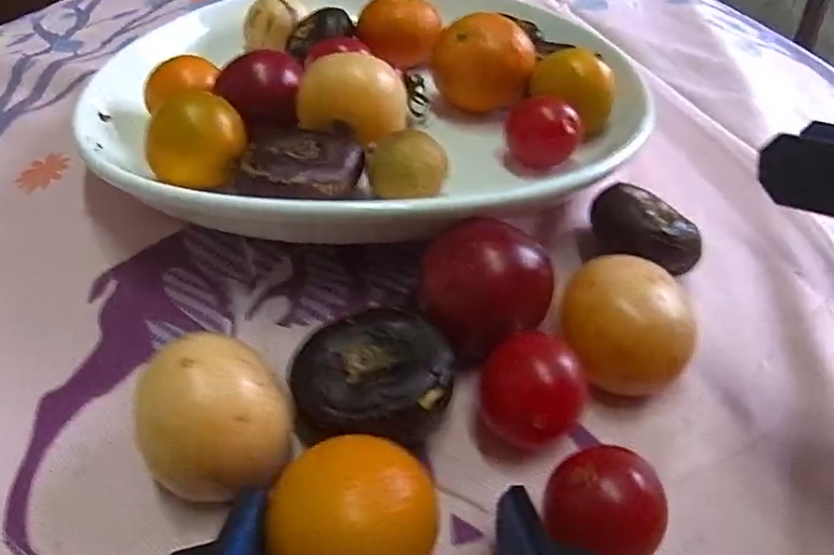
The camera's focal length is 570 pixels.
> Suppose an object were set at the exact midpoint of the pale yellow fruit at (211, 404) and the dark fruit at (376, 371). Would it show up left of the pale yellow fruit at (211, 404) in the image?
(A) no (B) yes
A
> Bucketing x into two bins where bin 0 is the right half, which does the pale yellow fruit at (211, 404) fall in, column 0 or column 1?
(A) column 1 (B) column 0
A
